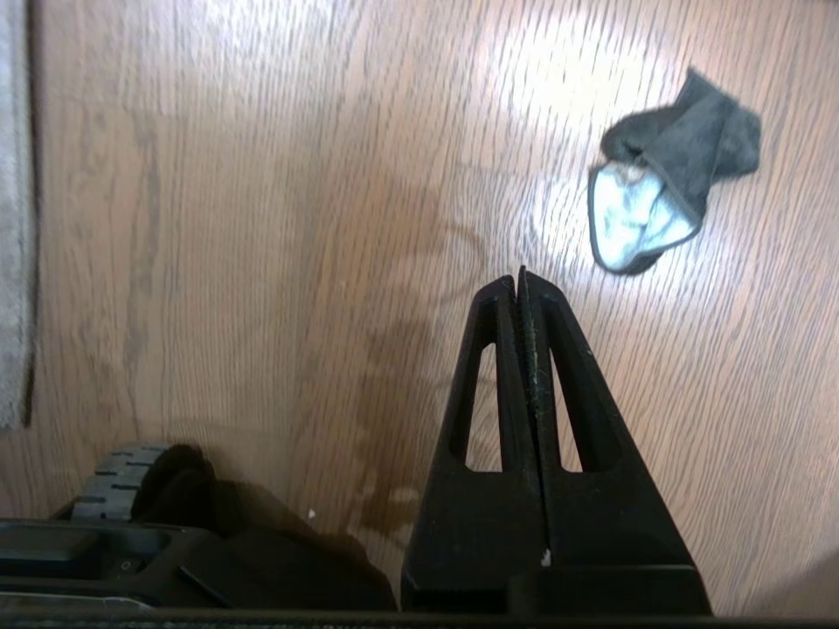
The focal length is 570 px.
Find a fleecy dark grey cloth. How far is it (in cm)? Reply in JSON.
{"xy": [693, 141], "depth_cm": 44.4}
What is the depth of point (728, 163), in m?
0.458
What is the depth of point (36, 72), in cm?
51.3
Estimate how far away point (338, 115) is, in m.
0.508
